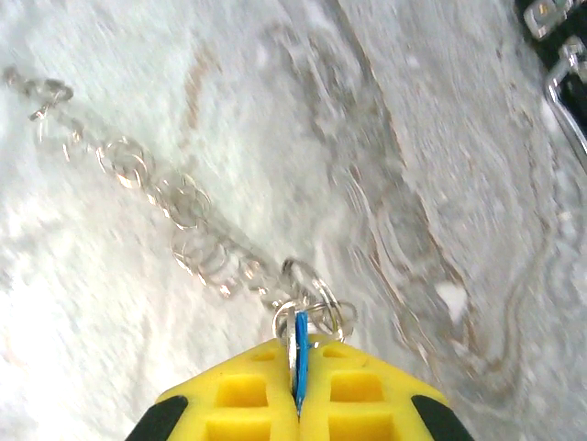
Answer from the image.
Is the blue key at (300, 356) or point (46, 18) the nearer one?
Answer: Looking at the blue key at (300, 356) and point (46, 18), what sits nearer the lens is the blue key at (300, 356).
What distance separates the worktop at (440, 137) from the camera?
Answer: In camera coordinates, the worktop at (440, 137) has a depth of 24.8 centimetres.
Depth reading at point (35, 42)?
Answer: The photo places point (35, 42) at a depth of 22.3 centimetres.
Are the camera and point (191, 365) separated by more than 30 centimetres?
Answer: no
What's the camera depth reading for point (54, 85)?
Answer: The depth at point (54, 85) is 21.4 centimetres.
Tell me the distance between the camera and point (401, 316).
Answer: The photo places point (401, 316) at a depth of 19.7 centimetres.
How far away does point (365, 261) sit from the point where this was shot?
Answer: The z-distance from the camera to point (365, 261) is 20.5 centimetres.
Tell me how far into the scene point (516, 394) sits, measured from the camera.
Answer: The depth at point (516, 394) is 19.1 centimetres.
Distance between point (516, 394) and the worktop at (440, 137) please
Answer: Straight-line distance, point (516, 394) to the worktop at (440, 137): 16.2 centimetres.
